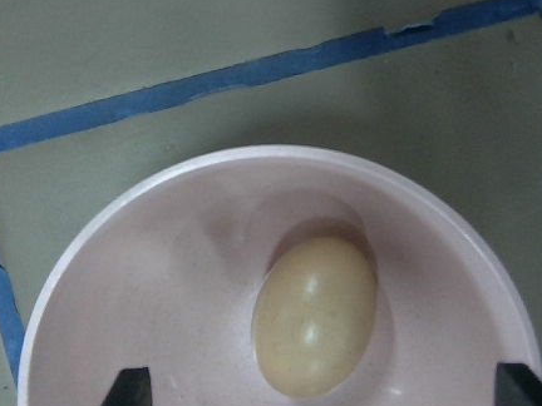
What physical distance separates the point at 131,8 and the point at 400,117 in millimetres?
114

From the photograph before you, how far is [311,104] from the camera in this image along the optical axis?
22.7 centimetres

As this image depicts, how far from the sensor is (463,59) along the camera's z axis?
22.3 centimetres

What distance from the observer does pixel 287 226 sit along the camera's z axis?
0.220m

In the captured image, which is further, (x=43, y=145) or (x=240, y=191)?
(x=43, y=145)

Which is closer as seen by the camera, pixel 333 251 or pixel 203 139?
pixel 333 251

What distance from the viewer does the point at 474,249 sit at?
0.165 meters

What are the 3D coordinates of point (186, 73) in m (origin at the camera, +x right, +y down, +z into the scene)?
(-0.033, -0.051, 0.227)

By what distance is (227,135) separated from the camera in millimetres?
230

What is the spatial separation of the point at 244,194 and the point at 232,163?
3.0 centimetres

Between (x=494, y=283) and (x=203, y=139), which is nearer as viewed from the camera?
(x=494, y=283)

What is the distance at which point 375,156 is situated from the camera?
22.9 cm

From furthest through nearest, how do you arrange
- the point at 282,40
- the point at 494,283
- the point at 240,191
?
the point at 282,40, the point at 240,191, the point at 494,283

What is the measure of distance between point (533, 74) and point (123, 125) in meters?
0.162

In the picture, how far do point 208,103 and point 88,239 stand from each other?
0.077 metres

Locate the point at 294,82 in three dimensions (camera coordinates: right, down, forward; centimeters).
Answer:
(0.9, -4.7, 22.6)

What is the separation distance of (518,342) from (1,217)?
0.639 feet

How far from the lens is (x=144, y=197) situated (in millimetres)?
181

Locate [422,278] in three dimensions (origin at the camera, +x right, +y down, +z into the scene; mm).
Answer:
(53, 26, 205)

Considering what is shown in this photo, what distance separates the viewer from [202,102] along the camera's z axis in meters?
0.228

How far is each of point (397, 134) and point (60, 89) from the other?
0.134 metres

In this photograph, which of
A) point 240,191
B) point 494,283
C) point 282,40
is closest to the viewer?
point 494,283

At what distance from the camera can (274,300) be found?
0.208m
